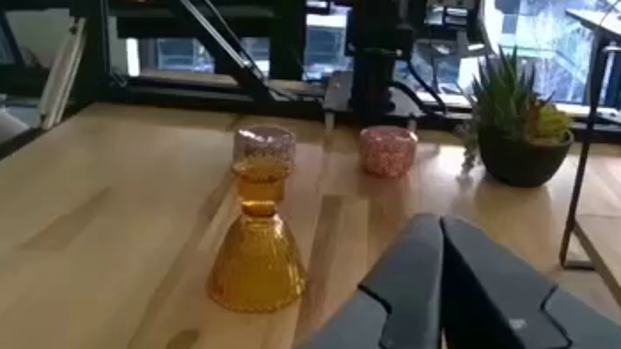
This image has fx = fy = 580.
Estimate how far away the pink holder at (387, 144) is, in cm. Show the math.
Physical span ≈ 5.9 cm
Edge pixels: (361, 151), (416, 151)
Span in pixels = 416 - 361 = 55 px
Distance from the camera = focal length · physical span / span in pixels = 580 · 5.9 / 55 = 62.2 cm
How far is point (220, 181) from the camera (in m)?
0.56
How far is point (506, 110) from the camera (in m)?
0.60
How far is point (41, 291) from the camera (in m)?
0.38
